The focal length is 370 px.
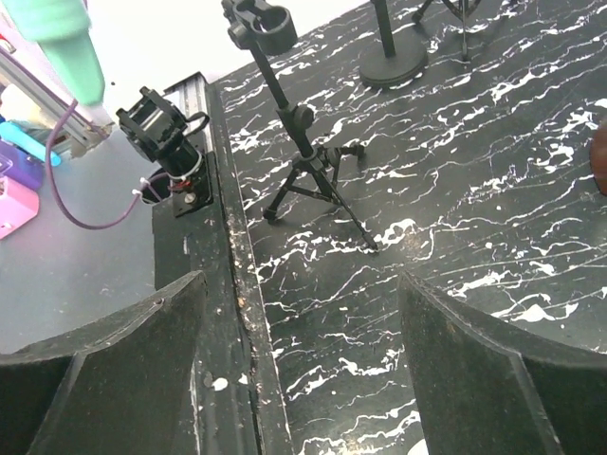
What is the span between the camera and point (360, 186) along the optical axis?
1.611 feet

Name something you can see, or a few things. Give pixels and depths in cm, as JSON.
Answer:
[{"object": "tripod stand", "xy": [305, 151], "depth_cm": 40.4}]

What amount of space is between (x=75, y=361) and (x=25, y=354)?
0.039 ft

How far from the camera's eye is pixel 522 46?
525mm

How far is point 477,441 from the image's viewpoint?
80 millimetres

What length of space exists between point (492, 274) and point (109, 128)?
84.6 centimetres

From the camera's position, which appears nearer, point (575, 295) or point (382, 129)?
point (575, 295)

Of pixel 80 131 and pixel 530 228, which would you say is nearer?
pixel 530 228

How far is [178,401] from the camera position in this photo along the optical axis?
4.63 inches

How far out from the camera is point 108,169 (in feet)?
2.485

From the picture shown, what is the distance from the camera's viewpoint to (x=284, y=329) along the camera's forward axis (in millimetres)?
418

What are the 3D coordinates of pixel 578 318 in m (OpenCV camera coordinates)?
(0.240, 0.077, 0.321)

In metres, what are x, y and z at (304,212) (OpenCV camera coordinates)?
(0.001, -0.025, 0.501)

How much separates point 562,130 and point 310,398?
0.413 metres

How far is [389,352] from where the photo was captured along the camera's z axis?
1.193 feet

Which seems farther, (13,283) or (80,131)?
(80,131)

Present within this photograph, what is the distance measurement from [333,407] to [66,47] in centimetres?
34.3

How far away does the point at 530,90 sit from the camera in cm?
47.6
